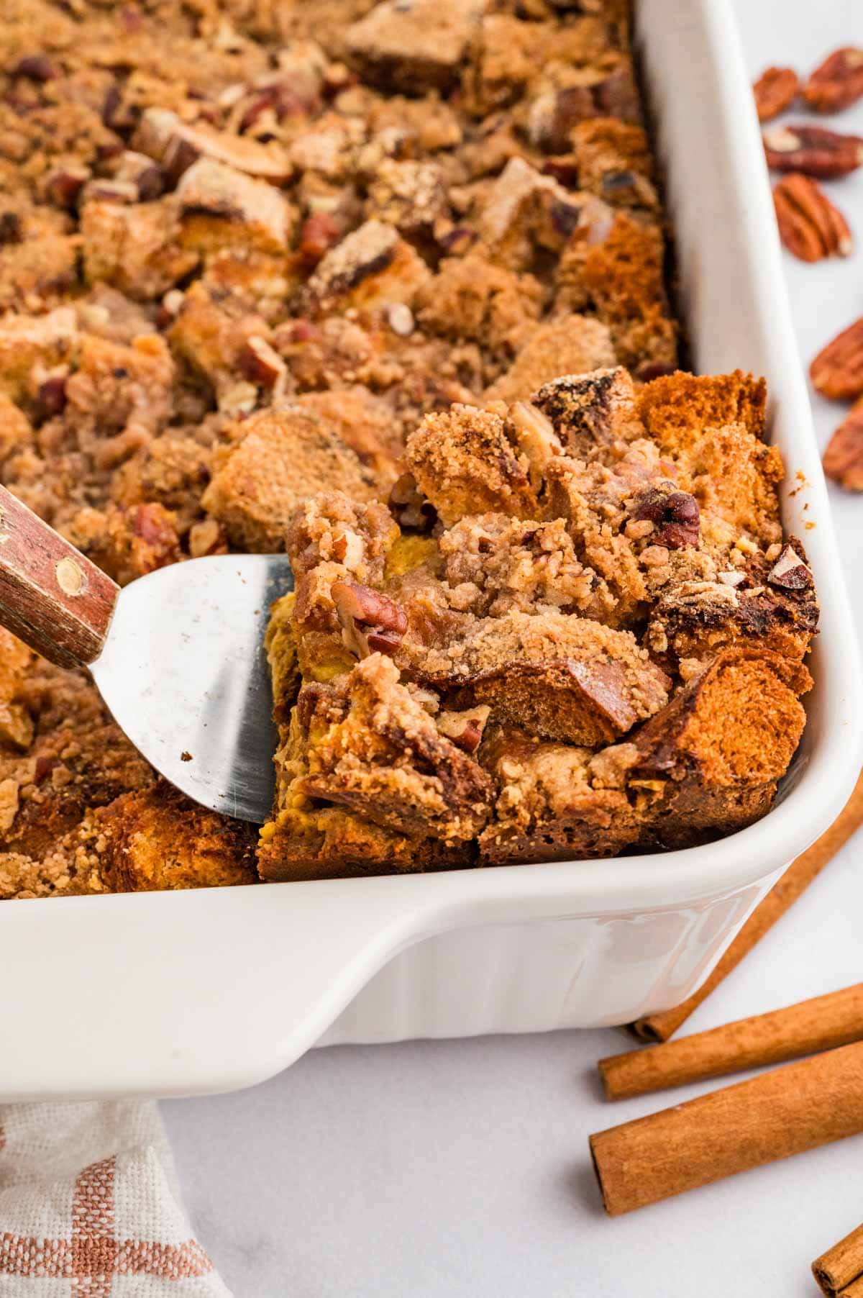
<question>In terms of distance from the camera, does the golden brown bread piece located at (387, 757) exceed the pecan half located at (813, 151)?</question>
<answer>no</answer>
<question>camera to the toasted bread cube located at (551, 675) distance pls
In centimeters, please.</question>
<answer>30.6</answer>
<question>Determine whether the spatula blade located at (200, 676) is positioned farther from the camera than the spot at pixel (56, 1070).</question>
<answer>yes</answer>
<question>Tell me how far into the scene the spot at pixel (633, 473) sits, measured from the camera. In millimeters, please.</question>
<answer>334</answer>
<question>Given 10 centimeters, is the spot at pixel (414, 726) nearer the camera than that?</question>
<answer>no</answer>
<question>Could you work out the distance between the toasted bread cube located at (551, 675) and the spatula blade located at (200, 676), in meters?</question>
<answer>0.067</answer>
